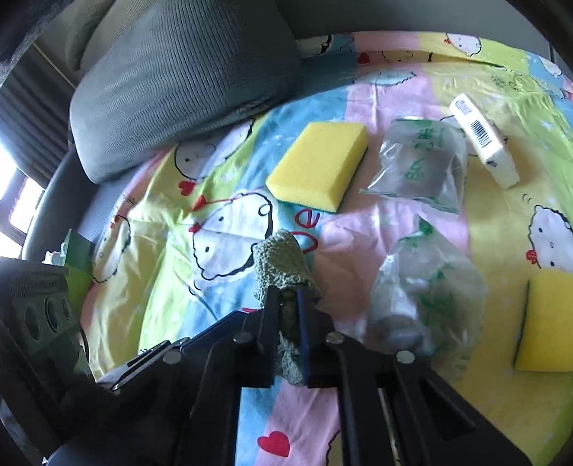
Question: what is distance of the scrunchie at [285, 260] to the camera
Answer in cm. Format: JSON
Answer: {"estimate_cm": 15.2}

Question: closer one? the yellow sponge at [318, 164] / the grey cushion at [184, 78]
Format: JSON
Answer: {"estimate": "yellow sponge"}

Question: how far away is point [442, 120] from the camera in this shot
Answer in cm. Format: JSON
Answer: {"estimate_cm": 19.1}

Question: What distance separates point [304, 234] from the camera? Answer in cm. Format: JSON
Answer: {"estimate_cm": 19.4}

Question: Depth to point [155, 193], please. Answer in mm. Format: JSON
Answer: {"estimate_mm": 336}

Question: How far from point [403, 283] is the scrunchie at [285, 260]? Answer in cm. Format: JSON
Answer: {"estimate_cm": 7.8}

